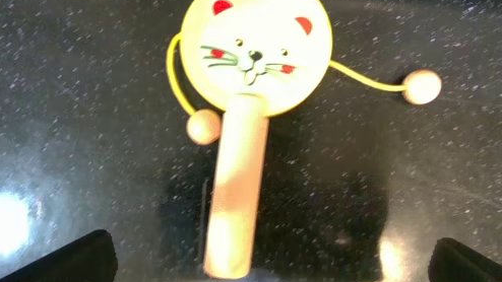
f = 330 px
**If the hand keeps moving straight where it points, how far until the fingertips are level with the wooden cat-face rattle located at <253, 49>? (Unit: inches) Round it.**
1 inch

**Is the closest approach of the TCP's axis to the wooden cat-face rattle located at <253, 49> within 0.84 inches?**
nope

